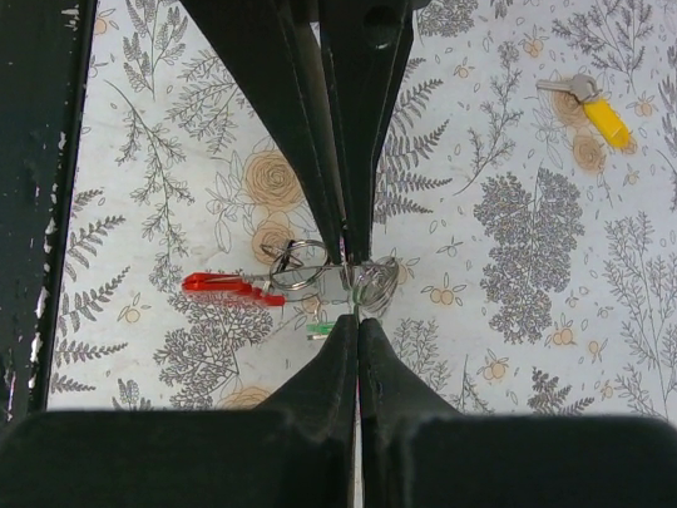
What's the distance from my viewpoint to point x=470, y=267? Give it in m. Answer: Maybe 0.330 meters.
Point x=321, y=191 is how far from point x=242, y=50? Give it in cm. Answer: Looks like 4.4 centimeters.
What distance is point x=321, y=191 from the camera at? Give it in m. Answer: 0.138 meters from the camera.
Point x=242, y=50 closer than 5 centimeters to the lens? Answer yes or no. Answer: no
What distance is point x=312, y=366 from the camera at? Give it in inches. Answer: Looks like 4.0 inches.
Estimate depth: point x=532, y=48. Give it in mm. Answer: Close to 368 millimeters.
